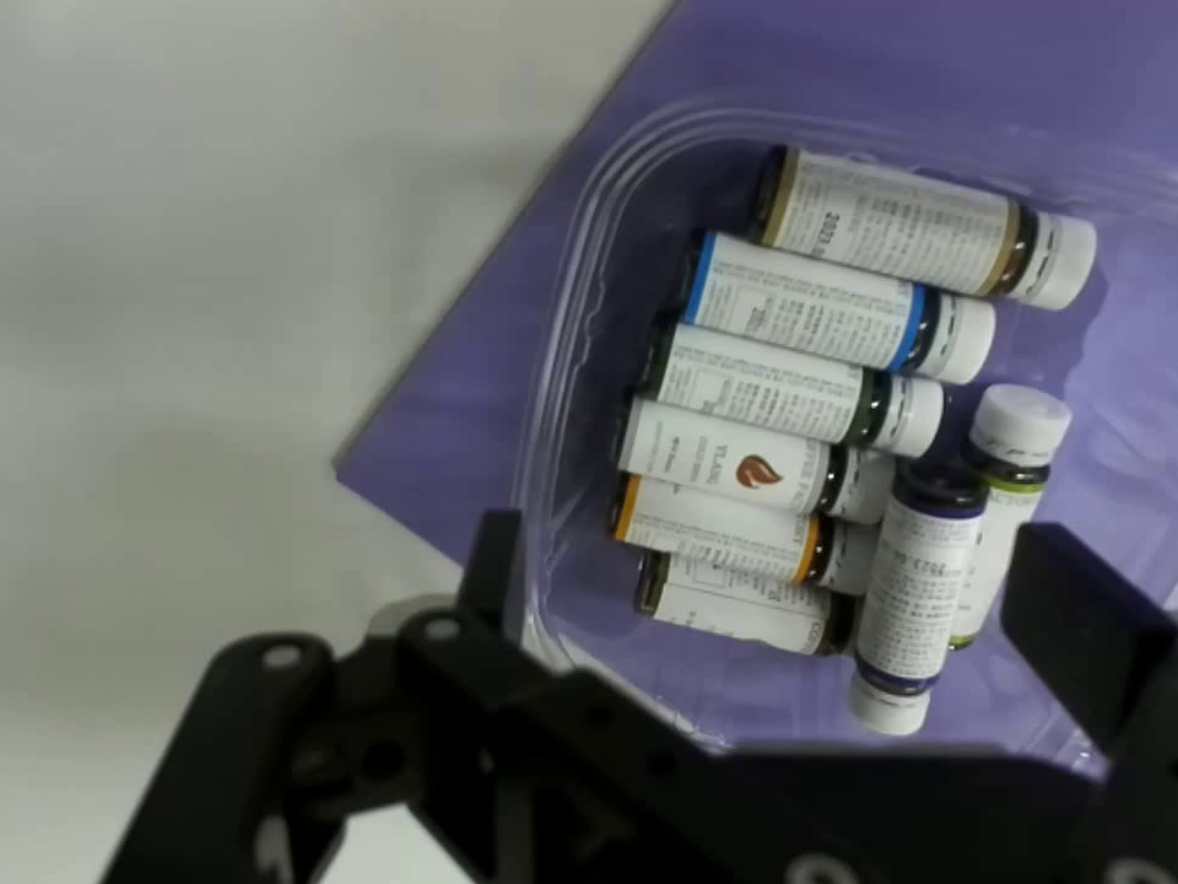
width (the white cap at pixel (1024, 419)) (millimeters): 21
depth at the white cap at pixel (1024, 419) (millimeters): 226
